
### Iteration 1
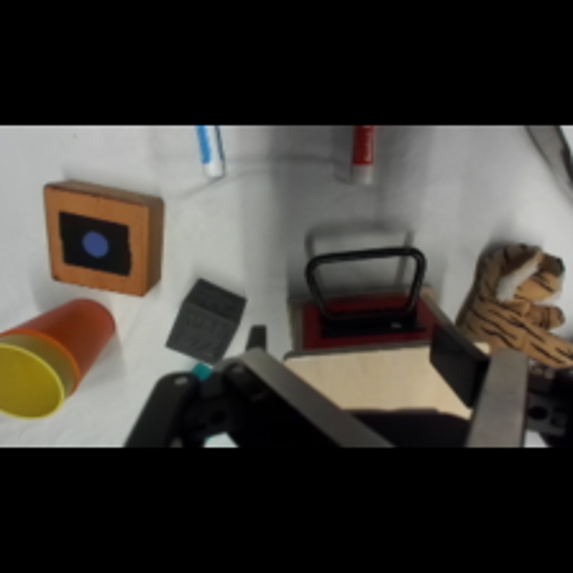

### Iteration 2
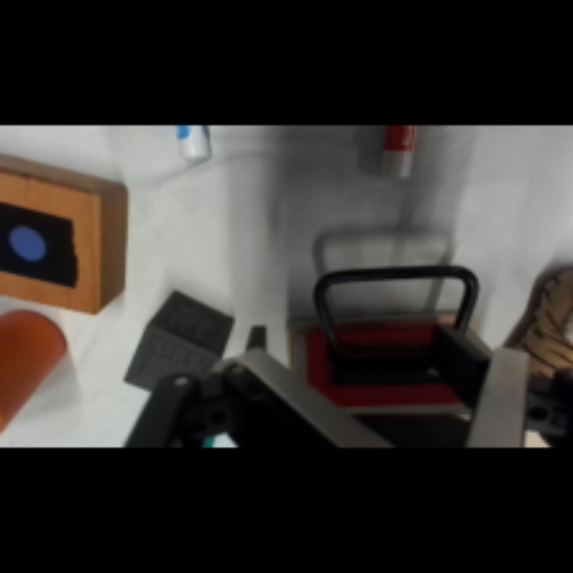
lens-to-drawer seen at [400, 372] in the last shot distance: 0.203 m.
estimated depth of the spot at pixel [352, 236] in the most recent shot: 0.235 m.
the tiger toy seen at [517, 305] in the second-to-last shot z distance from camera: 0.288 m.
